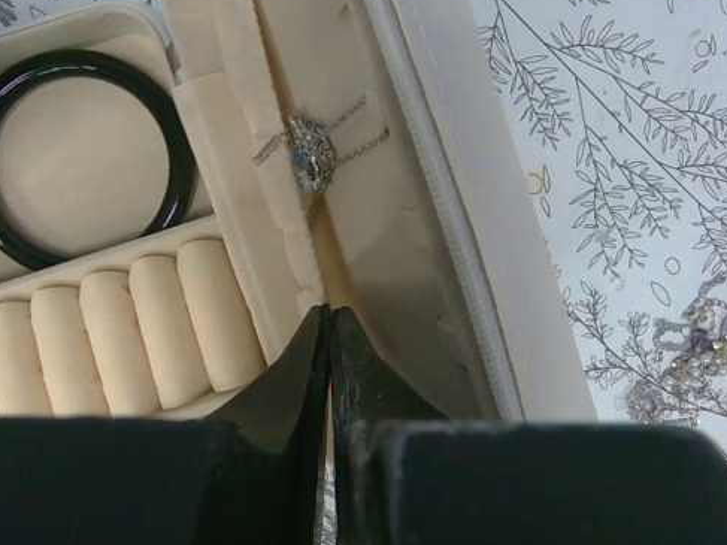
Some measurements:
depth of the point at <169, 173>: 193 mm
depth of the point at <397, 160>: 113 mm
depth of the point at <363, 93>: 116 mm
depth of the point at <568, 200>: 218 mm
depth of the point at <645, 544>: 31 mm
depth of the point at <490, 444>: 34 mm
